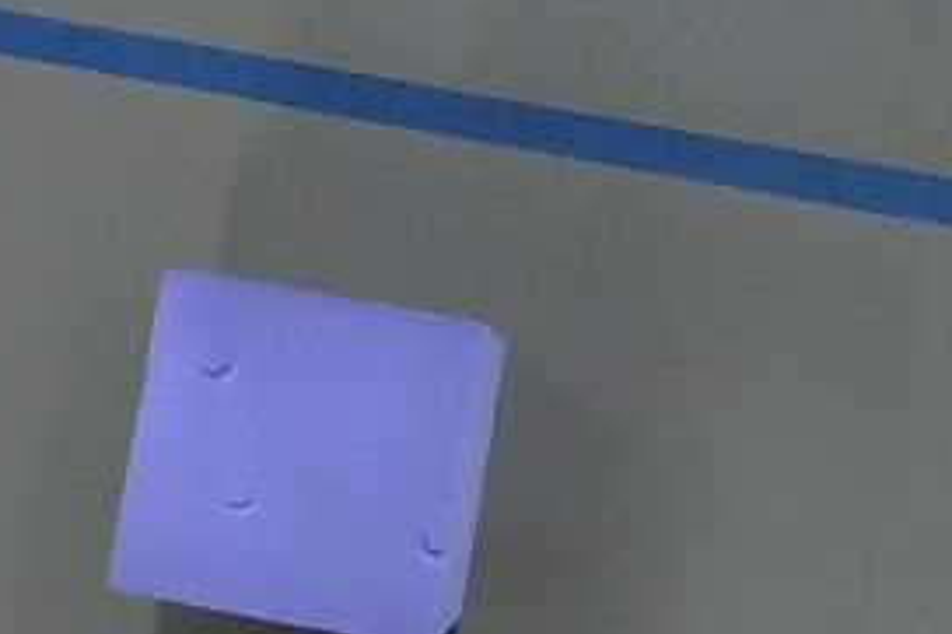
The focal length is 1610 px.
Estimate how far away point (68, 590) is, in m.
0.358
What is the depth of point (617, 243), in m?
0.348
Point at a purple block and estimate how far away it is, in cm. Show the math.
Position in the image: (309, 425)
Edges: (279, 622), (338, 298)
Apparent span = √((338 − 279)² + (622 − 298)²) = 329 px
True span ≈ 6.0 cm
Distance = focal length × true span / apparent span = 1610 × 6.0 / 329 = 29.4 cm
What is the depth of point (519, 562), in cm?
34.9
